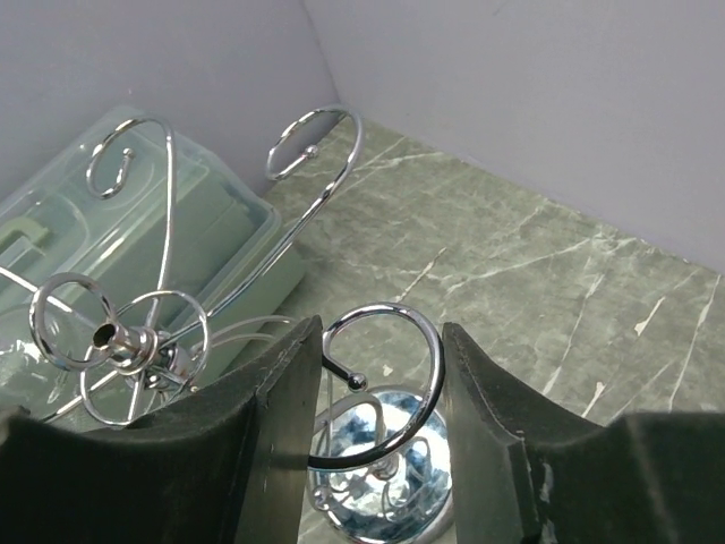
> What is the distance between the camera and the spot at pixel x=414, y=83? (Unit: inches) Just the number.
23.4
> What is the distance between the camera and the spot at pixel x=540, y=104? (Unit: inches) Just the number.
18.5
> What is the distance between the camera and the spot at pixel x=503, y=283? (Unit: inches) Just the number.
20.5
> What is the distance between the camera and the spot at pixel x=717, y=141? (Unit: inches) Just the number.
14.2
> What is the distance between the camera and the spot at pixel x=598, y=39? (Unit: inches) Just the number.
14.6
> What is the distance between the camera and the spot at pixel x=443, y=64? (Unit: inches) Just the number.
20.8
